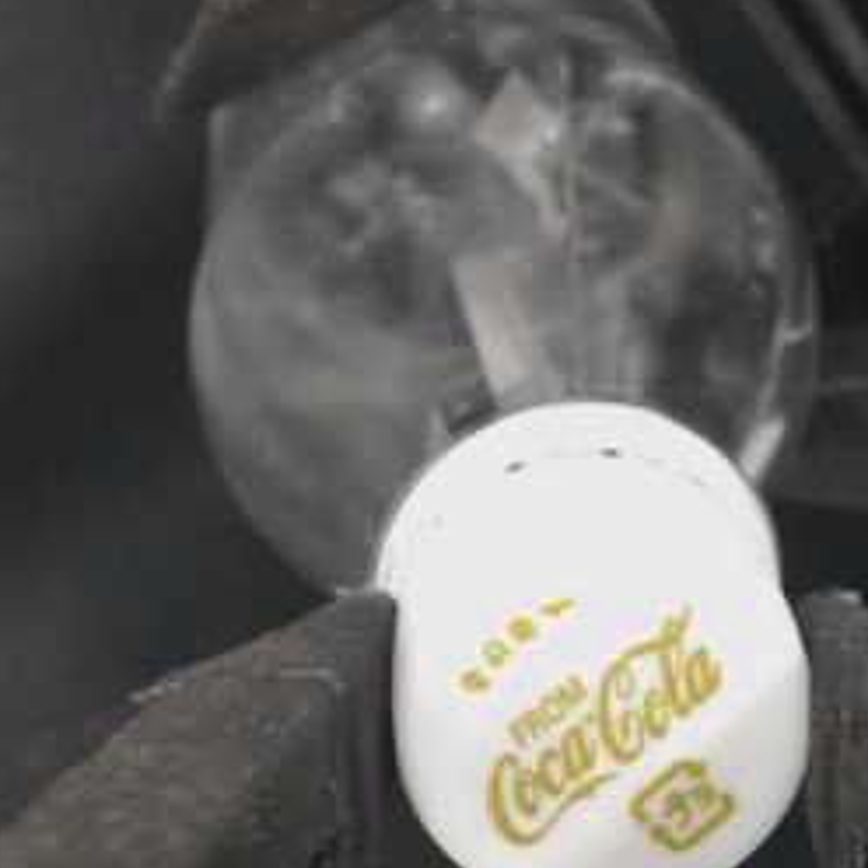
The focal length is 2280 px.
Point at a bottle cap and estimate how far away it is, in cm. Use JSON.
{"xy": [600, 694], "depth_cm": 15.4}
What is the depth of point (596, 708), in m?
0.155
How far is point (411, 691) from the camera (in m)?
0.155
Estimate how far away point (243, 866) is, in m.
0.112
